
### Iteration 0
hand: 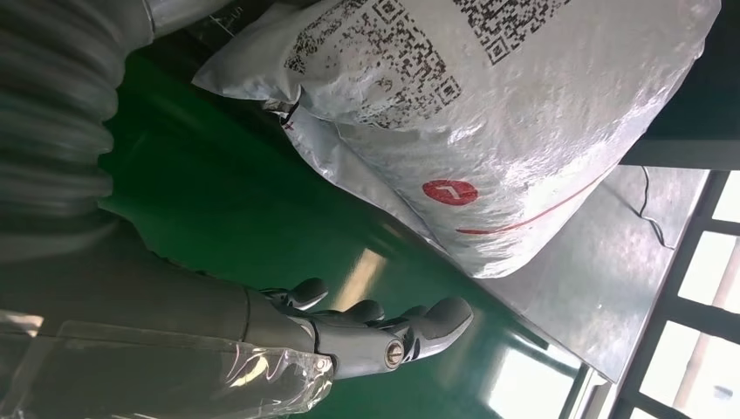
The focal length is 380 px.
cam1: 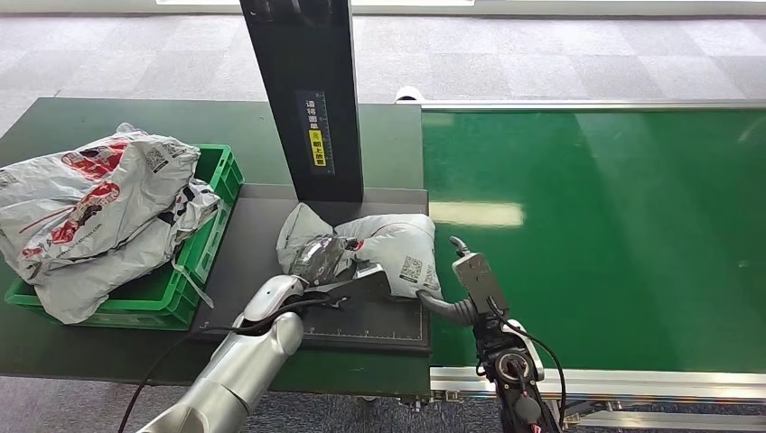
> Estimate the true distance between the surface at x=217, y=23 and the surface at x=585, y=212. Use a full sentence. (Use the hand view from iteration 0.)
As the crow flies, the surface at x=217, y=23 to the surface at x=585, y=212 is 384 millimetres.
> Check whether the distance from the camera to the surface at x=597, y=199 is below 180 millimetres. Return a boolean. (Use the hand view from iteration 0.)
false

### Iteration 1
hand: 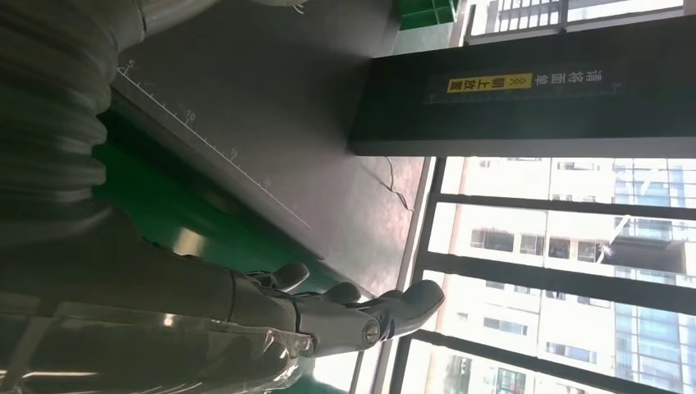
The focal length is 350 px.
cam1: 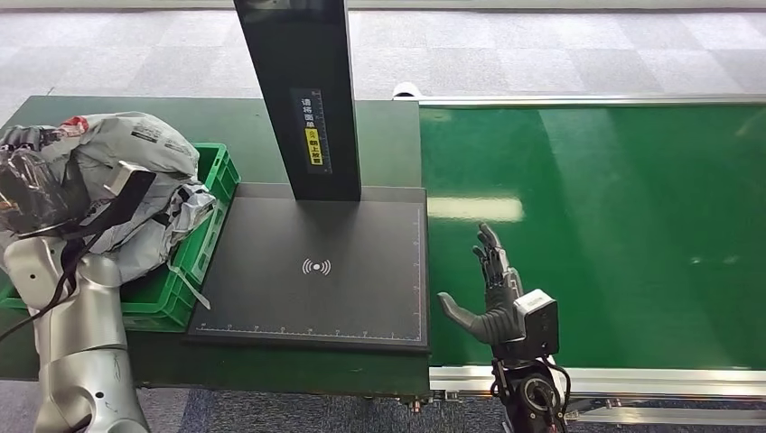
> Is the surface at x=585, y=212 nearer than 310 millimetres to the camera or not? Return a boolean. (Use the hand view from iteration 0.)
false
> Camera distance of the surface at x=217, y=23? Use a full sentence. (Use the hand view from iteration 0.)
From the lens, the surface at x=217, y=23 is about 144 millimetres away.
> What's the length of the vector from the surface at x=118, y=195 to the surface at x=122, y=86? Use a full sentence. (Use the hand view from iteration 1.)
The direct distance between the surface at x=118, y=195 and the surface at x=122, y=86 works out to 116 millimetres.
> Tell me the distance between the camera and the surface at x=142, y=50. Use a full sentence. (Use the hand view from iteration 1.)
The camera depth at the surface at x=142, y=50 is 215 millimetres.
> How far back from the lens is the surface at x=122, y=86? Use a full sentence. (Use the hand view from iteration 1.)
The depth of the surface at x=122, y=86 is 204 millimetres.
